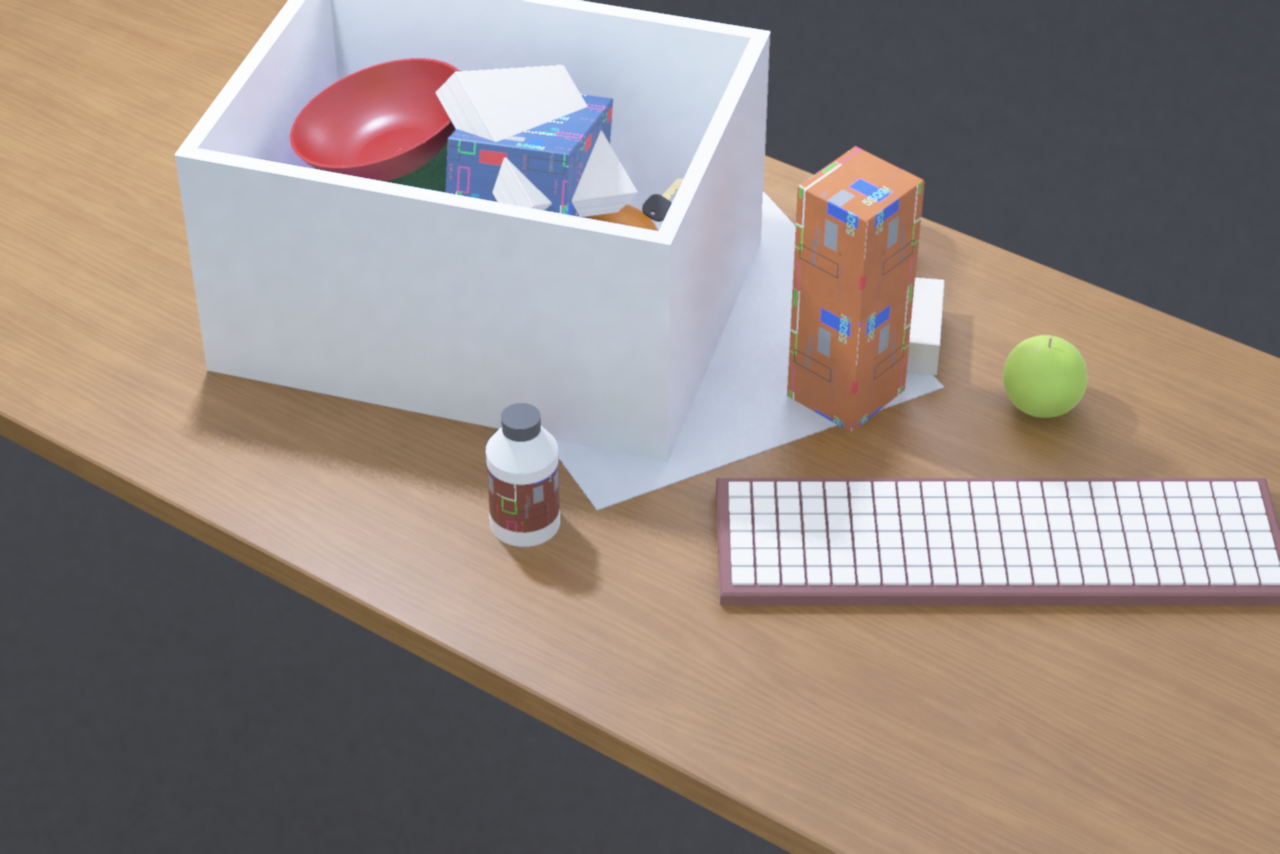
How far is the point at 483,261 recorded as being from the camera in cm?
195.3

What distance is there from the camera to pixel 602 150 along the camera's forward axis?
82.13 inches

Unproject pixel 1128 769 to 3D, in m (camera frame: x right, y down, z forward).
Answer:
(0.346, 0.242, 1.797)

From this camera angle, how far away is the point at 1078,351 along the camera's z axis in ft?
6.756

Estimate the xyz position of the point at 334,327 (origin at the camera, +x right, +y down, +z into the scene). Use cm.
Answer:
(-24.6, -8.0, 204.4)

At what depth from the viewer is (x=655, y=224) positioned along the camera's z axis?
225.5 centimetres

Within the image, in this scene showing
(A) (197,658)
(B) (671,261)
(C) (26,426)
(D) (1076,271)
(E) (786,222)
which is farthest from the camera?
(D) (1076,271)

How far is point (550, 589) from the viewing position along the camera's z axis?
1930 mm

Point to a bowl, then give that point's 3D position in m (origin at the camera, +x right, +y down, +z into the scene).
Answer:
(376, 121), at (-0.221, -0.257, 2.133)

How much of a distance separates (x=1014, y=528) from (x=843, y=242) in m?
0.257

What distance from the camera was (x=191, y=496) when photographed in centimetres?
200.6

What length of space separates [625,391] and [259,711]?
111.7 centimetres

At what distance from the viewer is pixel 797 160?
378.0 centimetres

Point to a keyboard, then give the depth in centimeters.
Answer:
[997,541], 194.5 centimeters

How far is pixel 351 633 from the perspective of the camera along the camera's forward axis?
3057 mm

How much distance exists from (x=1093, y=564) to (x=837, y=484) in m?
0.209

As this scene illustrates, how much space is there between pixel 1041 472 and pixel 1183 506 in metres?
0.118

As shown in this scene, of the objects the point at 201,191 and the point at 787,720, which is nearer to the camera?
the point at 787,720

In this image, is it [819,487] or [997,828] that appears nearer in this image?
[997,828]
